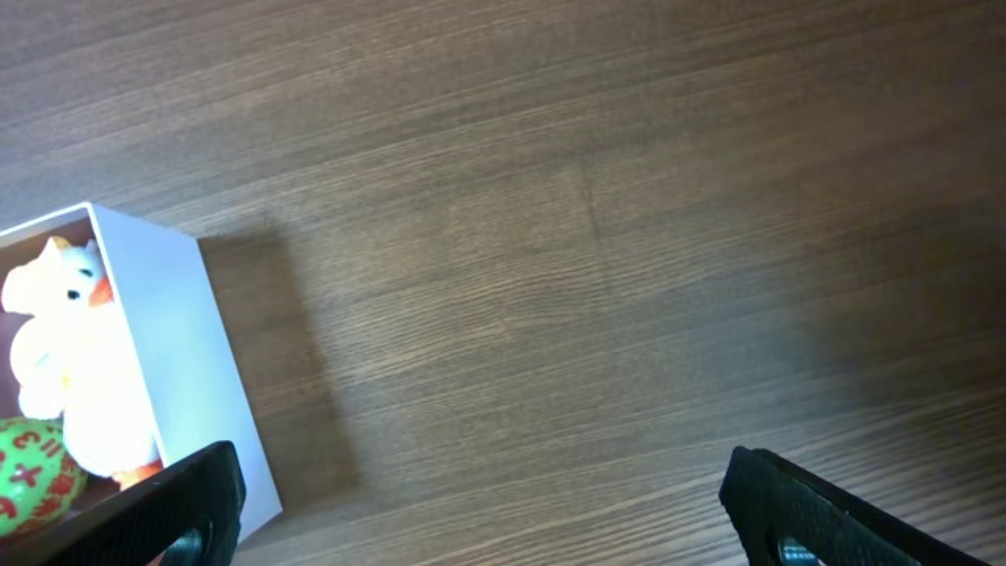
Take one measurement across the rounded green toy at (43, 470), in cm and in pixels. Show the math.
True span ≈ 5.6 cm
Endpoints: (43, 422), (43, 524)
Span in the image = 524 − 422 = 102 px
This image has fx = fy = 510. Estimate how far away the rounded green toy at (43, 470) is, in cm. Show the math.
Depth = focal length × true span ÷ span in the image = 510 × 5.6 ÷ 102 = 28.0 cm
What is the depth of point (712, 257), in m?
0.340
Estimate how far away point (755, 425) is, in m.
0.325
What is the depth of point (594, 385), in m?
0.329
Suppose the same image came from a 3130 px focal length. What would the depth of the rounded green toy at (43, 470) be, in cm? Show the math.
Depth = focal length × true span ÷ span in the image = 3130 × 5.6 ÷ 102 = 171.8 cm
